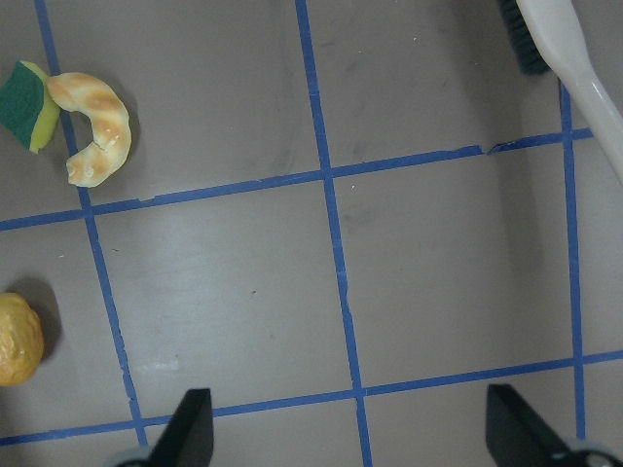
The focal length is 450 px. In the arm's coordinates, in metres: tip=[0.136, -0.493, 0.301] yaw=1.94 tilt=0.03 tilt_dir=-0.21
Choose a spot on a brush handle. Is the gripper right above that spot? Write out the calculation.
Brush handle: pixel (552, 23)
Spot straight below the gripper: (331, 255)
Gap right in the picture: about 0.185 m
Gap up in the picture: about 0.205 m
Picture right, in the arm's axes = (cos(yaw), sin(yaw)) = (cos(1.94), sin(1.94)) = (-0.361, 0.933)
Picture up, in the arm's axes = (-sin(yaw), cos(yaw)) = (-0.933, -0.361)
Move = gap right * picture right + gap up * picture up = 0.185 * (-0.361, 0.933) + 0.205 * (-0.933, -0.361) = (-0.258, 0.099) m
New position = tip + move = (0.136, -0.493) + (-0.258, 0.099) = (-0.122, -0.394) m
Distance to move = sqrt((-0.258)^2 + 0.099^2) = 0.276 m
Lined up (within 0.02 m)? 0.276 >= 0.02, so no
